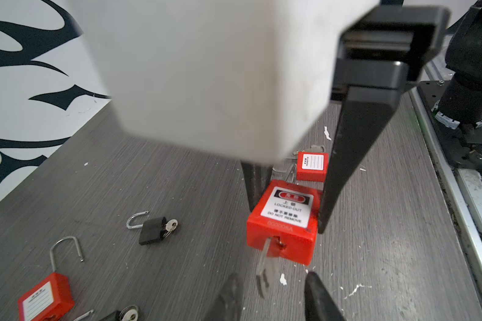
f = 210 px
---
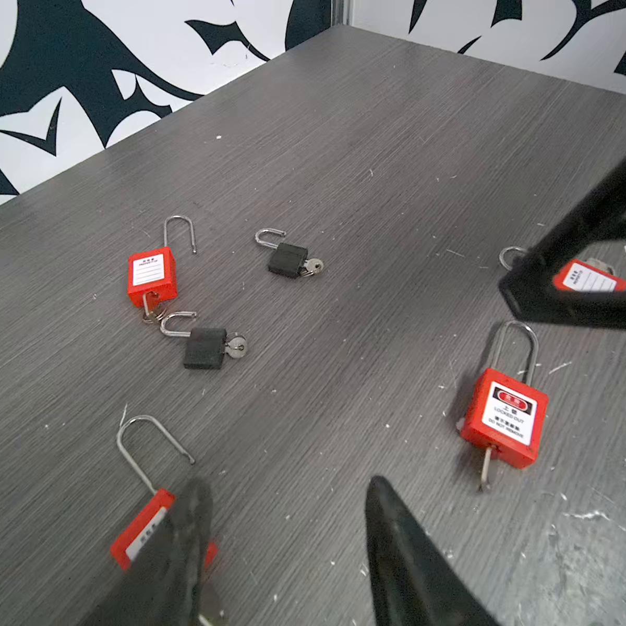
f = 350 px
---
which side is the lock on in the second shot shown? right
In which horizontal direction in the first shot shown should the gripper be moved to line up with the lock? left
